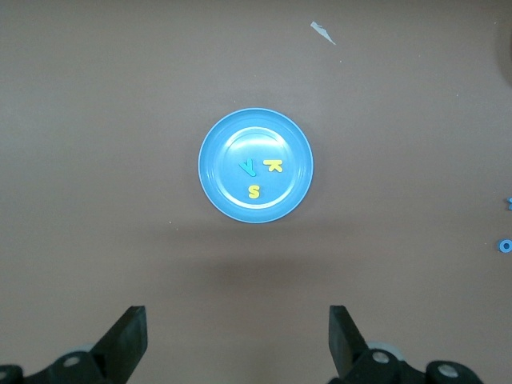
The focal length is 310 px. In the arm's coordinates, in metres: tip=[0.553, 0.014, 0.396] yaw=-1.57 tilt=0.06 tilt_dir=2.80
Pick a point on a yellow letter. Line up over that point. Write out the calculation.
Yellow letter: pixel (254, 188)
Spot straight below the gripper: (257, 198)
Error right in the picture ≈ -0.004 m
Error up in the picture ≈ 0.019 m
Picture right, in the arm's axes = (cos(yaw), sin(yaw)) = (cos(-1.57), sin(-1.57)) = (0.001, -1.000)
Picture up, in the arm's axes = (-sin(yaw), cos(yaw)) = (1.000, 0.001)
Move = error right * picture right + error up * picture up = -0.004 * (0.001, -1.000) + 0.019 * (1.000, 0.001) = (0.019, 0.004) m
Target = tip + move = (0.553, 0.014) + (0.019, 0.004) = (0.572, 0.018) m
Length of the move = sqrt(0.019^2 + 0.004^2) = 0.019 m
Lined up before moving (within 0.02 m)? 0.019 < 0.02, so yes
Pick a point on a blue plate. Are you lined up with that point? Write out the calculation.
Blue plate: pixel (254, 154)
Spot straight below the gripper: (257, 198)
Error right in the picture ≈ -0.003 m
Error up in the picture ≈ 0.080 m
Picture right, in the arm's axes = (cos(yaw), sin(yaw)) = (cos(-1.57), sin(-1.57)) = (0.001, -1.000)
Picture up, in the arm's axes = (-sin(yaw), cos(yaw)) = (1.000, 0.001)
Move = error right * picture right + error up * picture up = -0.003 * (0.001, -1.000) + 0.080 * (1.000, 0.001) = (0.080, 0.003) m
Target = tip + move = (0.553, 0.014) + (0.080, 0.003) = (0.633, 0.017) m
Length of the move = sqrt(0.080^2 + 0.003^2) = 0.080 m
Lined up (within 0.02 m)? 0.080 >= 0.02, so no
